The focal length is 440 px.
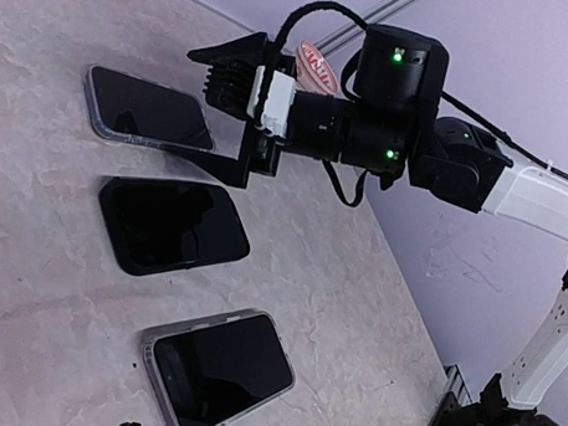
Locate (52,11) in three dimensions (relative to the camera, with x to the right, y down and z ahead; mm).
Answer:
(-218, -187, 342)

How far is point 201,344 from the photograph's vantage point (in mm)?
311

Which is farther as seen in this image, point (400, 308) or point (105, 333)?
point (400, 308)

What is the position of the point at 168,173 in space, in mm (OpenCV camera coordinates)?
(-105, -36, 390)

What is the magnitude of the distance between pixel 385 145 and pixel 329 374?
0.818 ft

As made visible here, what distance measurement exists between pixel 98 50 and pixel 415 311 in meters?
0.655

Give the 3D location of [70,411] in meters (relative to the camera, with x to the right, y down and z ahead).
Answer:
(-0.125, 0.111, 0.215)

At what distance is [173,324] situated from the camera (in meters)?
0.312

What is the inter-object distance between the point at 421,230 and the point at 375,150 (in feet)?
1.775

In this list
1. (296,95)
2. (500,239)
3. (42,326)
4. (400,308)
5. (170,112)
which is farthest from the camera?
(500,239)

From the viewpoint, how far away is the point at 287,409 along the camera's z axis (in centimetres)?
36.5

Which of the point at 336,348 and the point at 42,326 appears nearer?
the point at 42,326

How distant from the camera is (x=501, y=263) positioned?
2.512 feet

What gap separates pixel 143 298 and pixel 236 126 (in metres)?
0.291

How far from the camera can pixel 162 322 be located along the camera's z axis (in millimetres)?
306

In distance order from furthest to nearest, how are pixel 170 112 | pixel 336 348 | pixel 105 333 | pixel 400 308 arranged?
pixel 400 308 → pixel 336 348 → pixel 170 112 → pixel 105 333

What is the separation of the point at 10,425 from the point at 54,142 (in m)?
0.198

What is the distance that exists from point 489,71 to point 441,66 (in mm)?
563

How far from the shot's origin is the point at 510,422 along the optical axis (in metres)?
0.530

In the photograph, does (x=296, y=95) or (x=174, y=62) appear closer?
(x=296, y=95)

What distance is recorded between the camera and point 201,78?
516 millimetres

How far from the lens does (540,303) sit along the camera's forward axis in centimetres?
72.6

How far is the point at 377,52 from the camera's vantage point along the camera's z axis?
1.024 ft
